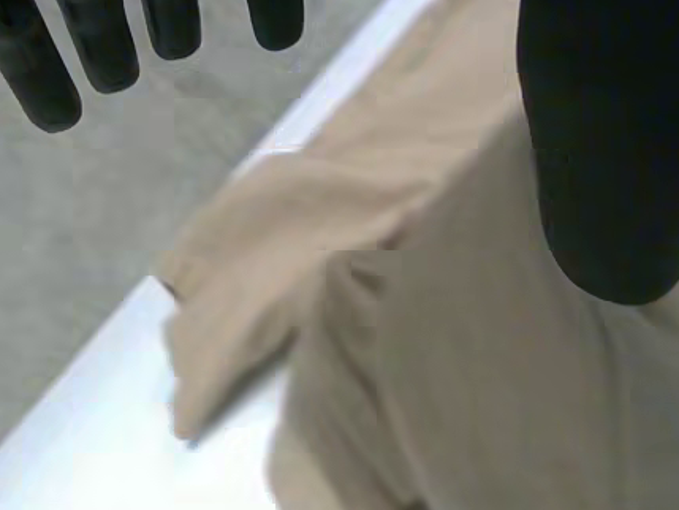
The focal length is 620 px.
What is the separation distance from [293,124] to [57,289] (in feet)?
1.082

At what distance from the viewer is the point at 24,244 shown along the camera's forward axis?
65.5 centimetres

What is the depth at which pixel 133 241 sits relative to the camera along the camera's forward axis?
707mm

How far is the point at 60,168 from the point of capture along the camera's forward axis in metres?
0.660

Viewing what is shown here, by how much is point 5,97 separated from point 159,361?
35.2cm

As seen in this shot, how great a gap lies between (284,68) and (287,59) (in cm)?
1.3

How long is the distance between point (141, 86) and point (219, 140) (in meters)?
0.109

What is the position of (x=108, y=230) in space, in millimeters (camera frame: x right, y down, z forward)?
(-266, -28, 692)

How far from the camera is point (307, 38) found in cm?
76.4

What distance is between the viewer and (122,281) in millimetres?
708

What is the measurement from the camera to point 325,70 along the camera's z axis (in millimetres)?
773

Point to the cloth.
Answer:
(529, 366)

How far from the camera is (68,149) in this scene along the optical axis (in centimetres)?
66.1

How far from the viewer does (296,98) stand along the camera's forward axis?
0.768 metres

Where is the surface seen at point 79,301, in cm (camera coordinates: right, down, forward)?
(-29.9, 5.4, 69.1)
